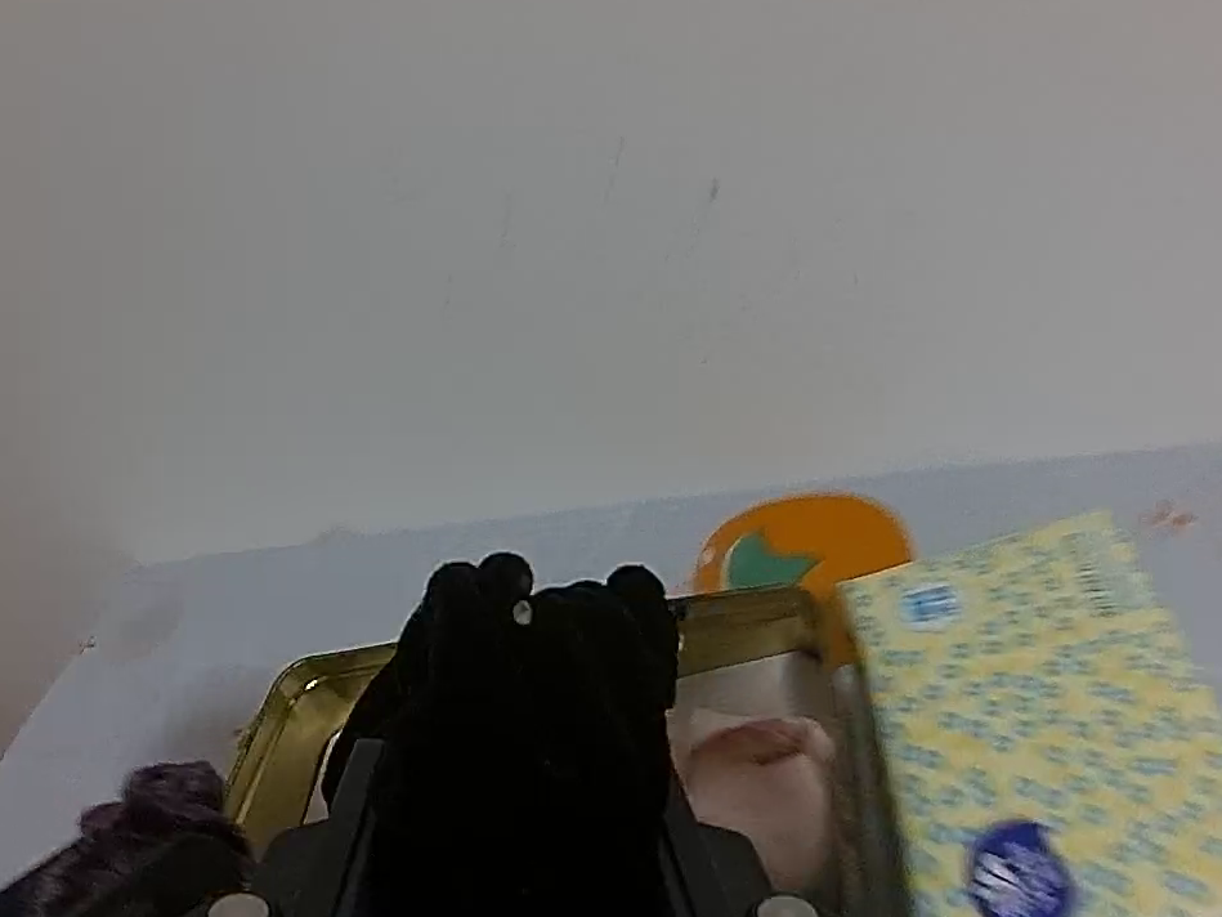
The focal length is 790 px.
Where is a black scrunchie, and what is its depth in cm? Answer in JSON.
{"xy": [514, 821], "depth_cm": 9.3}
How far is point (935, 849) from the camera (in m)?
0.122
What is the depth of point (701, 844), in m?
0.088
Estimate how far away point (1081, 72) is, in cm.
13.6
